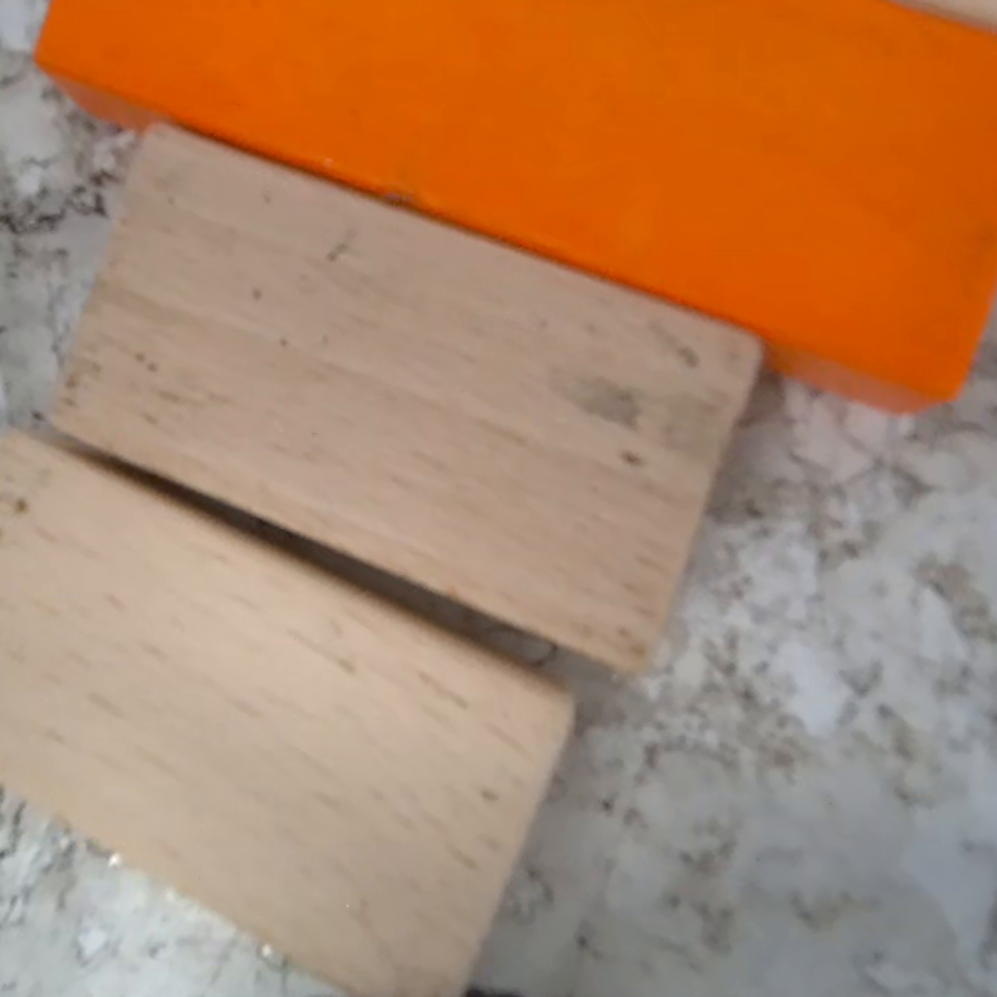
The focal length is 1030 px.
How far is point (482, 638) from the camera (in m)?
0.102
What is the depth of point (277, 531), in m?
0.099
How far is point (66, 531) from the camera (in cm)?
9.5
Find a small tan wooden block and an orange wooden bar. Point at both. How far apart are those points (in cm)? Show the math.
Small tan wooden block: pixel (254, 727), depth ≈ 9.2 cm
Orange wooden bar: pixel (621, 95), depth ≈ 8.9 cm
Offset across the image ≈ 6.1 cm
Depth offset = 9.2 - 8.9 = 0.3 cm
Straight-line distance = √(offset across the image² + depth offset²) = √(6.1² + 0.3²) = 6.1 cm
